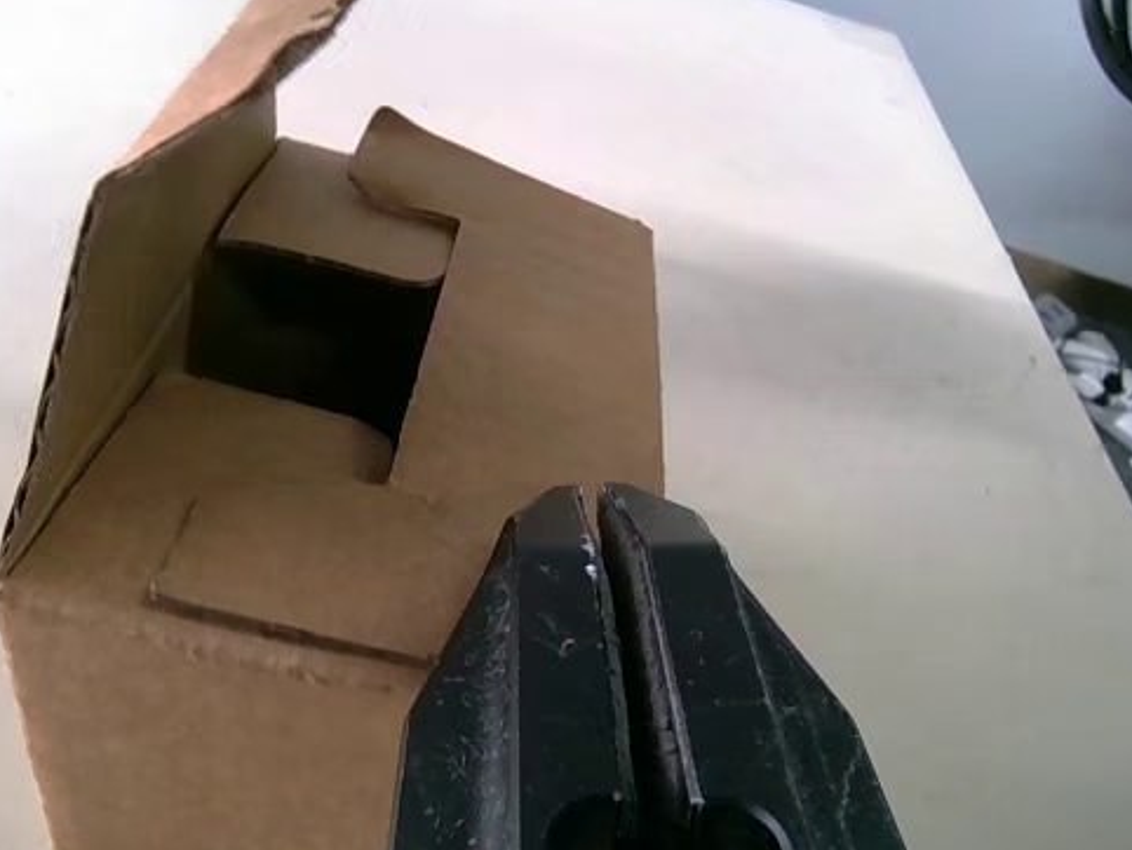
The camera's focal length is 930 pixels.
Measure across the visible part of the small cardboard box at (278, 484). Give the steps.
True size ≈ 11.5 cm
Opposite edges: (50, 827), (493, 163)
Size in pixels = √((493 − 50)² + (827 − 163)²) = 798 px
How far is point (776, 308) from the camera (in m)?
0.28
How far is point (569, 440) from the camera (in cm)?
11.2
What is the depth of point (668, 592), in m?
0.07
